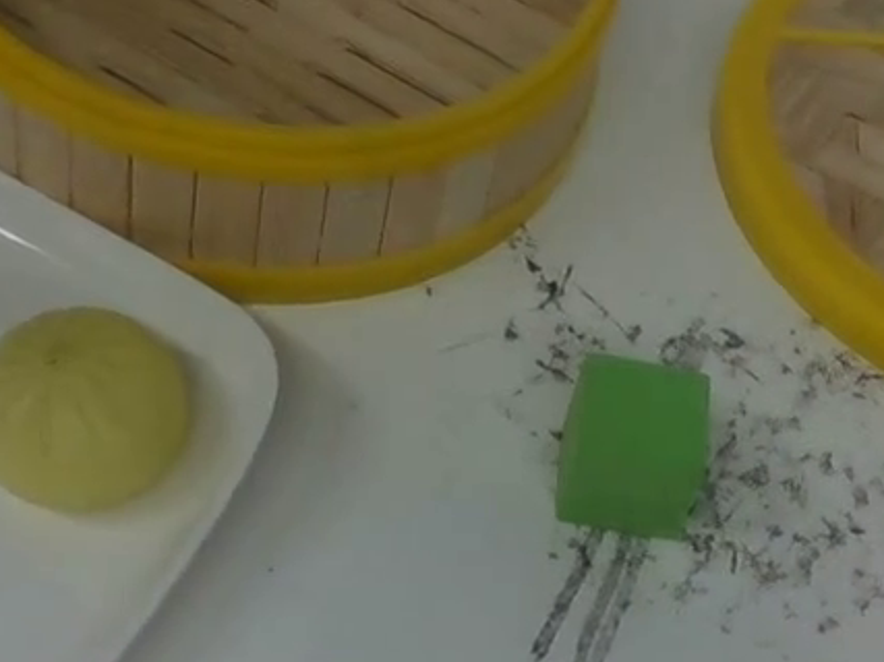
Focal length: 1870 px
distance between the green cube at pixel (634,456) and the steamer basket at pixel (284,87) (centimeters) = 16.3
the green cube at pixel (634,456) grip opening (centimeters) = 3.9
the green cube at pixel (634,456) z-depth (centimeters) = 49.5
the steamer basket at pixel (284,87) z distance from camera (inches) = 22.2
